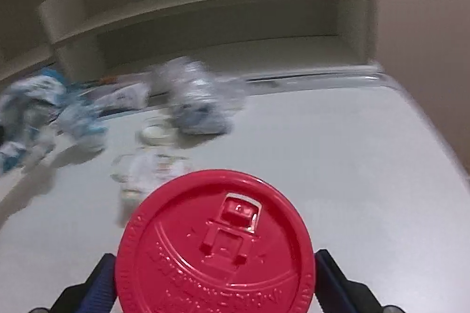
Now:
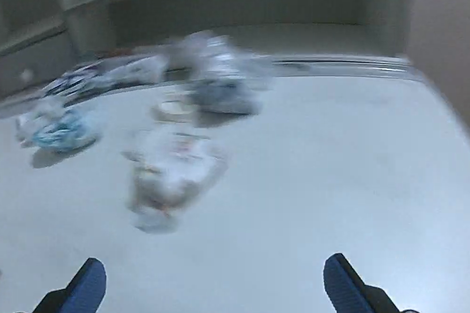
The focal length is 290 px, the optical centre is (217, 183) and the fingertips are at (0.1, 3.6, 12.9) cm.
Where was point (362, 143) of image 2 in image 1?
[329, 152]
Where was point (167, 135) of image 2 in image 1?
[150, 158]
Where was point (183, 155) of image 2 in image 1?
[164, 175]
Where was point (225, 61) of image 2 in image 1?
[200, 86]
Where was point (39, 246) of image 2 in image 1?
[42, 262]
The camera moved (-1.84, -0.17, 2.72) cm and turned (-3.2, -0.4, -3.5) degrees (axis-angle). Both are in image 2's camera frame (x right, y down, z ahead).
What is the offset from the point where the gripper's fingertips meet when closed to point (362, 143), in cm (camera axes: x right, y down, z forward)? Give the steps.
Same point in image 1: (329, 152)
Lens distortion: too large to triangulate
Depth by eye ≈ 24.5 cm
Right of the camera ≈ 13.5 cm
Down from the camera ≈ -3.7 cm
Offset = (right, down, depth) - fingertips = (13.5, -3.7, 24.5) - (0.1, 3.6, 12.9) = (13.4, -7.3, 11.6) cm
Between the fingers? no
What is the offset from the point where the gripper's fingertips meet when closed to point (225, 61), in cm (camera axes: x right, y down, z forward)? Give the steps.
Same point in image 1: (200, 86)
Lens distortion: small
With the camera's turn undone = (200, 86) rotated by (3.2, 0.4, 3.5) degrees = (208, 67)
Shift in x = 208 - 225 = -17 px
Pixels from centre = 208 - 217 = -9 px
Depth = (focal length · move right - pixels from centre · move ahead) / shift = (290 · (-1.84) - (-9) · 2.72) / (-17) = (-533.6 - (-24.48)) / (-17) = -509.12 / (-17) = 29.9 cm
Right of the camera ≈ 0.9 cm
Down from the camera ≈ -13.4 cm
Offset = (right, down, depth) - fingertips = (0.9, -13.4, 29.9) - (0.1, 3.6, 12.9) = (0.8, -17.0, 17.0) cm
Between the fingers? no
